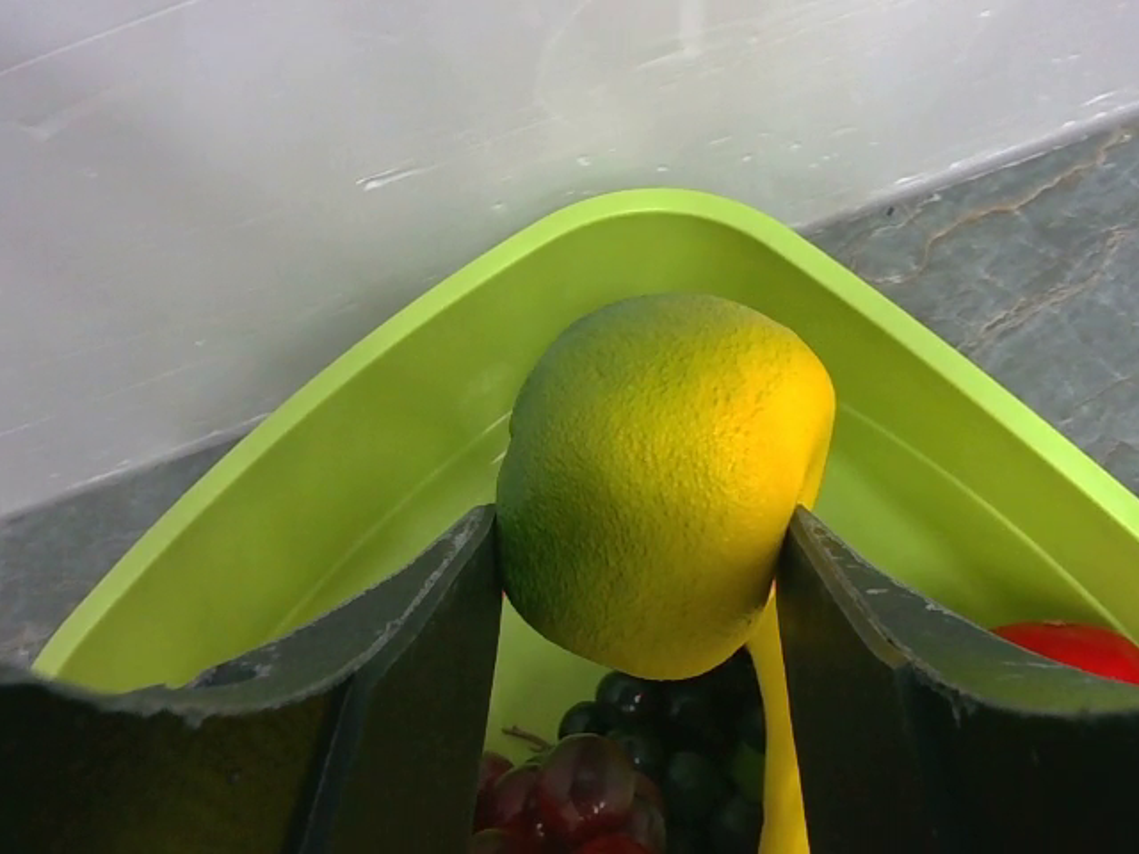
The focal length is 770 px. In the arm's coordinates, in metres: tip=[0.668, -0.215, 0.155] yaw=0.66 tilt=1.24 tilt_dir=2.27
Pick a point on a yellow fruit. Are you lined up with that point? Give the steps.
Yellow fruit: at (675, 404)
Spot straight below the gripper: (642, 524)
Offset right in the image: about 0.009 m
Offset up in the image: about 0.013 m
Image right, in the arm's axes = (cos(yaw), sin(yaw)) = (cos(0.66), sin(0.66)) = (0.790, 0.613)
Image up, in the arm's axes = (-sin(yaw), cos(yaw)) = (-0.613, 0.790)
Move = offset right * image right + offset up * image up = 0.009 * (0.790, 0.613) + 0.013 * (-0.613, 0.790) = (-0.001, 0.016) m
Target = tip + move = (0.668, -0.215) + (-0.001, 0.016) = (0.667, -0.199) m
Distance to move = sqrt((-0.001)^2 + 0.016^2) = 0.016 m
Lined up (within 0.02 m)? 0.016 < 0.02, so yes
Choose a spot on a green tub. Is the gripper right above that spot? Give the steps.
Green tub: at (969, 499)
Spot straight below the gripper: (642, 524)
Offset right in the image: about 0.088 m
Offset up in the image: about 0.025 m
Image right, in the arm's axes = (cos(yaw), sin(yaw)) = (cos(0.66), sin(0.66)) = (0.790, 0.613)
Image up, in the arm's axes = (-sin(yaw), cos(yaw)) = (-0.613, 0.790)
Move = offset right * image right + offset up * image up = 0.088 * (0.790, 0.613) + 0.025 * (-0.613, 0.790) = (0.054, 0.074) m
Target = tip + move = (0.668, -0.215) + (0.054, 0.074) = (0.722, -0.141) m
Distance to move = sqrt(0.054^2 + 0.074^2) = 0.092 m
Lined up (within 0.02 m)? 0.092 >= 0.02, so no
